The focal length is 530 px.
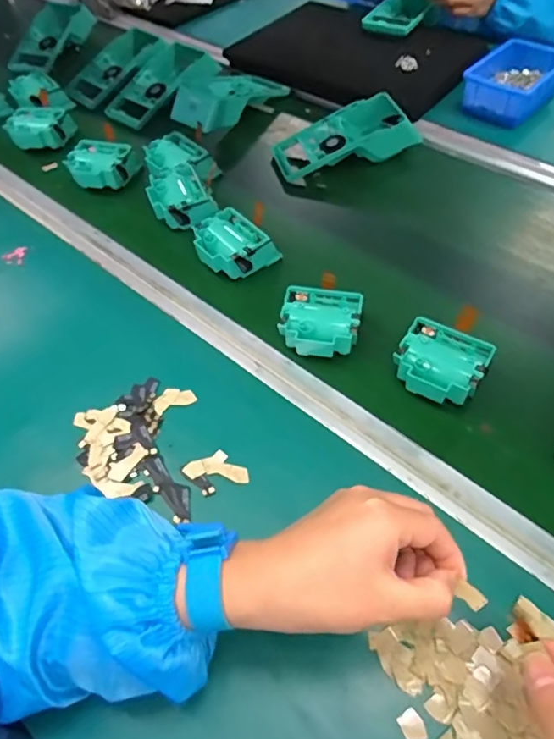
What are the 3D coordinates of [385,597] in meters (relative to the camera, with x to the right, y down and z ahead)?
(0.058, 0.121, 0.282)

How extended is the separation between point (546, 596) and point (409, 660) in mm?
111

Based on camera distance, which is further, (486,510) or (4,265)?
(4,265)

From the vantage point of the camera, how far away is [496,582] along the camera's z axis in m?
0.385

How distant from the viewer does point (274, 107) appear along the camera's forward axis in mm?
803

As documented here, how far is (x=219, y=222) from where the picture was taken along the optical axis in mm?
591

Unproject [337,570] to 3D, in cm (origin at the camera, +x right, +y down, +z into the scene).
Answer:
(3.2, 10.7, 28.0)

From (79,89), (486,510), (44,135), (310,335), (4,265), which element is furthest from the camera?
(79,89)

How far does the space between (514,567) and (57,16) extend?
121.6 centimetres

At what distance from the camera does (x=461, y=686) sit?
340 millimetres

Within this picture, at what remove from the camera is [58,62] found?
3.124ft

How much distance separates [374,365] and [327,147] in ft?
1.186

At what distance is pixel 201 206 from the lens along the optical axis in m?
0.619

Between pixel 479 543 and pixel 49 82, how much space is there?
0.888 meters

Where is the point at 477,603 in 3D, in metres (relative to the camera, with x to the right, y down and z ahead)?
(0.118, 0.137, 0.311)

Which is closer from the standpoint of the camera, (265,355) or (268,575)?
(268,575)

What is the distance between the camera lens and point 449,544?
315 millimetres

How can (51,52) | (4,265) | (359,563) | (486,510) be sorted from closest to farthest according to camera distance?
(359,563) → (486,510) → (4,265) → (51,52)

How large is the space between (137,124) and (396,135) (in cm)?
39.0

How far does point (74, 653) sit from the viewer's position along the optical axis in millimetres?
298

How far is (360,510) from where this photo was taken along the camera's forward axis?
296 millimetres

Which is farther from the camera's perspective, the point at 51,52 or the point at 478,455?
the point at 51,52

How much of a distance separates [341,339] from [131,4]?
987 mm
